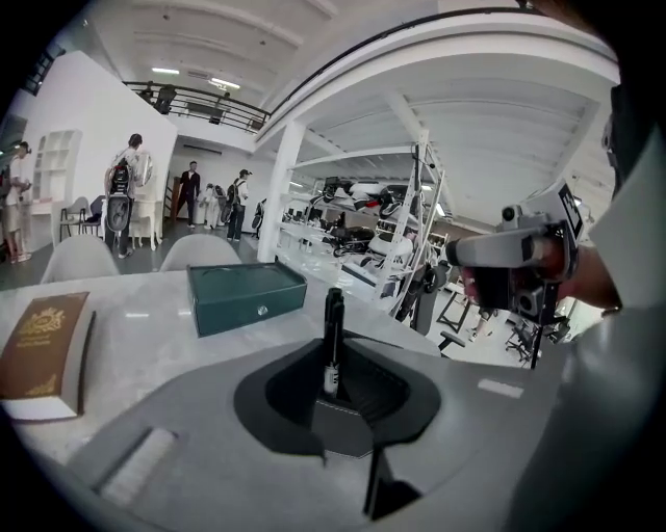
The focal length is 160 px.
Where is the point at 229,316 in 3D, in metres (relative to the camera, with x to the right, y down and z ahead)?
(-0.198, 0.102, 0.261)

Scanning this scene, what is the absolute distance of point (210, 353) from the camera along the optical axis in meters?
0.205

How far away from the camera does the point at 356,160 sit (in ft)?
4.344

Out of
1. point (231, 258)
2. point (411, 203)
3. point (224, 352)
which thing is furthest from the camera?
point (411, 203)

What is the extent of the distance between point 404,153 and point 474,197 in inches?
162.10

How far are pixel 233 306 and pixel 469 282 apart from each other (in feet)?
1.176

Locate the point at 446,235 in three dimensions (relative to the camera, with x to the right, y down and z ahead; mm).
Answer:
(4217, -1046, 5044)

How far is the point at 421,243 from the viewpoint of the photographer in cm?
133.9

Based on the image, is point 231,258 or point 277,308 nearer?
point 277,308

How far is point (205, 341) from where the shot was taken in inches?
8.73

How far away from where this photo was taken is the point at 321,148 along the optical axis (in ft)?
9.872

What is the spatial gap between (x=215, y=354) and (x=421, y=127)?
2985mm

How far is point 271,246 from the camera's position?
8.393ft

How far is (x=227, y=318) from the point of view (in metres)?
0.258

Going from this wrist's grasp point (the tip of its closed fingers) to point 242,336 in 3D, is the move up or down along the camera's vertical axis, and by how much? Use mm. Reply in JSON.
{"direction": "down", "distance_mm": 89}

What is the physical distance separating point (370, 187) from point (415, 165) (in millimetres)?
425

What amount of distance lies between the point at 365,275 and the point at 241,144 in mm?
4872

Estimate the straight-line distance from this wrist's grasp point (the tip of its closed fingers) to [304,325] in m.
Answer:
0.266

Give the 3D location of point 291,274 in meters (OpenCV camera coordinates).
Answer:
(-0.112, 0.031, 0.419)

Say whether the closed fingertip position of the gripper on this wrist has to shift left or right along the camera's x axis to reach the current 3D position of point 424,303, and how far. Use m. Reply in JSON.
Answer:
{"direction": "right", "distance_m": 0.600}

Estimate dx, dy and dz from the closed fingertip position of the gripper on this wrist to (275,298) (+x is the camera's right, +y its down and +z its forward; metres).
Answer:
(-0.137, 0.025, 0.223)

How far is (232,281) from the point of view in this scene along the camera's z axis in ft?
1.030

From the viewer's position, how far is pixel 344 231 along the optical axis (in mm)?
1357

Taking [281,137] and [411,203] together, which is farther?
[281,137]

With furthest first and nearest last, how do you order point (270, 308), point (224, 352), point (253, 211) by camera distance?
1. point (253, 211)
2. point (270, 308)
3. point (224, 352)

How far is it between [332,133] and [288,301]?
3.560 m

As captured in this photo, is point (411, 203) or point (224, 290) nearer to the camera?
point (224, 290)
